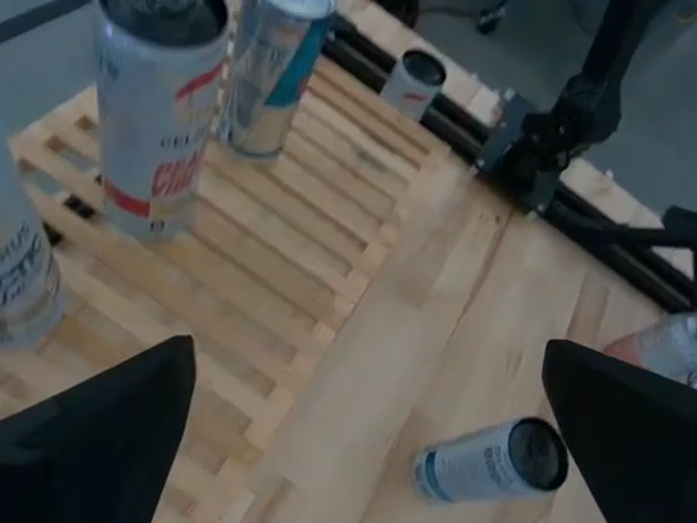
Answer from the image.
**Question:** What sign is the silver can at (506, 461)'s horizontal offset from centre if leftward counts as positive, negative or positive?
**Answer:** negative

**Question:** Would you be wrong to say the silver can at (506, 461) is in neither the centre nor the left of the picture?
**Answer:** no

